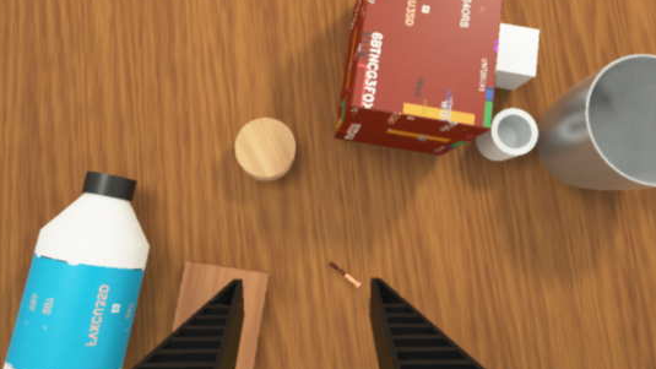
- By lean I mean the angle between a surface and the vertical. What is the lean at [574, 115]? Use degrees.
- About 1 deg
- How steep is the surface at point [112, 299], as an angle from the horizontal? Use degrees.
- About 49 deg
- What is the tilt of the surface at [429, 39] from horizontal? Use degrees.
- About 0 deg
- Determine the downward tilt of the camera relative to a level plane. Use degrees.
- About 82 deg
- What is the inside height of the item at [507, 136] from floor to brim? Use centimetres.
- About 2.3 centimetres
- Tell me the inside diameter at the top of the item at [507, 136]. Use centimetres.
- About 2.4 centimetres
